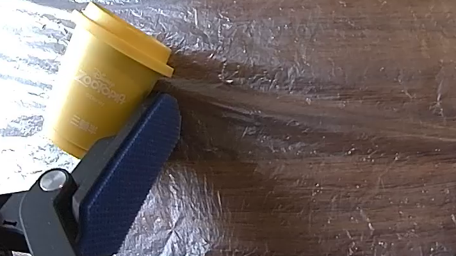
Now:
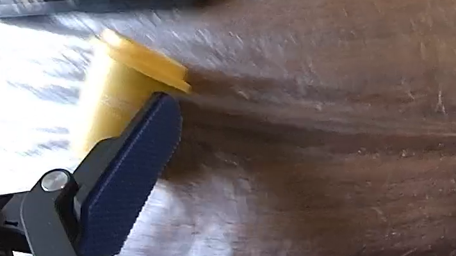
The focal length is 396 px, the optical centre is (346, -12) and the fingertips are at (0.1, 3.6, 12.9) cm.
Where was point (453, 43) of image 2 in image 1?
out of view
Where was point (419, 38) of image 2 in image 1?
[420, 34]
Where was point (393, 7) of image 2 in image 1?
[395, 0]
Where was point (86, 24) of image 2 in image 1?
out of view
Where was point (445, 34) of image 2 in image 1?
[448, 31]
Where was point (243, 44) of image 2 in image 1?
[233, 27]
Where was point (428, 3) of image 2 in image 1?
out of view
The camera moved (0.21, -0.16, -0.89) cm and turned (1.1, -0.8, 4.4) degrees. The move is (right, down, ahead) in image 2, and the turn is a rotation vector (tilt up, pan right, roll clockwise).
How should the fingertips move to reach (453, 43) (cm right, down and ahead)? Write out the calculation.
Match in image 1: out of view, so can't triangulate
Depth by eye ≈ 13.5 cm
Right of the camera ≈ 3.8 cm
Down from the camera ≈ 1.9 cm
From the fingertips = (right, down, depth) − fingertips = (3.8, 1.9, 13.5) − (0.1, 3.6, 12.9) = (3.7, -1.7, 0.6) cm
Is that point where the fingertips would close? maybe
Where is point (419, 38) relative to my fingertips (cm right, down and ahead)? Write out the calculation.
Match in image 1: (420, 34)
Lens distortion: small
Without the rotation = (420, 34) rotated by (-1.1, 0.8, -4.4) degrees = (430, 36)
Shift in x = 430 − 419 = 11 px
Pixels from centre = 430 − 346 = 84 px
Depth = (focal length × move right − pixels from centre × move ahead) ÷ shift = (396 × 0.21 − 84 × (-0.89)) ÷ 11 = (83.16 − (-74.76)) ÷ 11 = 157.92 ÷ 11 = 14.4 cm
Right of the camera = (x − centre x) × depth ÷ focal length = (419 − 346) × 14.4 ÷ 396 = 2.7 cm
Down from the camera = (y − centre y) × depth ÷ focal length = (38 − (-12)) × 14.4 ÷ 396 = 1.8 cm
From the fingertips = (right, down, depth) − fingertips = (2.7, 1.8, 14.4) − (0.1, 3.6, 12.9) = (2.6, -1.8, 1.5) cm
Is that point where the fingertips would close? no
